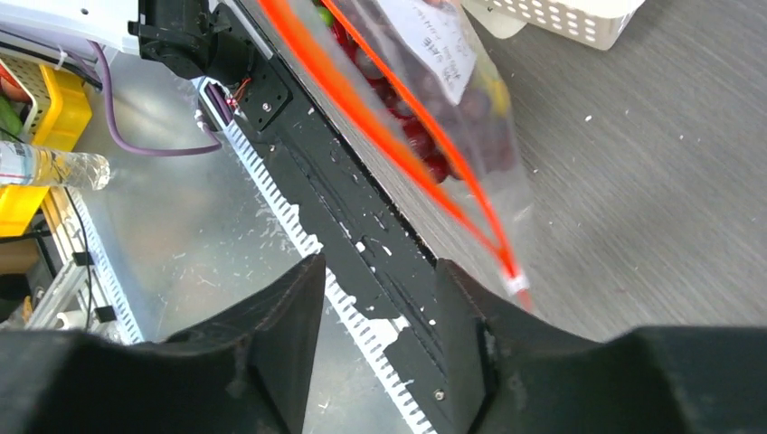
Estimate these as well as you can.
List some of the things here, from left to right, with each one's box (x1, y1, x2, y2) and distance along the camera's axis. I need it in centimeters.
- clear plastic bottle: [0, 141, 111, 190], 56.1 cm
- yellow plastic crate: [0, 65, 92, 237], 65.8 cm
- white plastic basket: [0, 56, 52, 137], 66.4 cm

